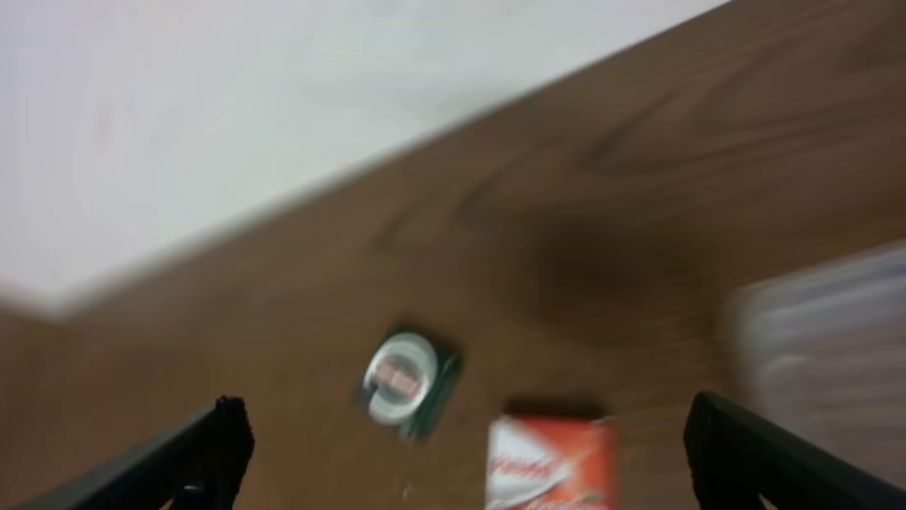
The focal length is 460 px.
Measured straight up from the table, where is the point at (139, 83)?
about 18.8 cm

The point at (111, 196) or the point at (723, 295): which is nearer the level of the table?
the point at (723, 295)

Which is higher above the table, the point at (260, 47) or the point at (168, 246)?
the point at (260, 47)

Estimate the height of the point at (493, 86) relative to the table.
about 2.8 cm

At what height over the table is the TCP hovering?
about 23.3 cm

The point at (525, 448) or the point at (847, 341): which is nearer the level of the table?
the point at (847, 341)

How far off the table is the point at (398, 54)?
about 10.2 cm

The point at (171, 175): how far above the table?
about 10.4 cm

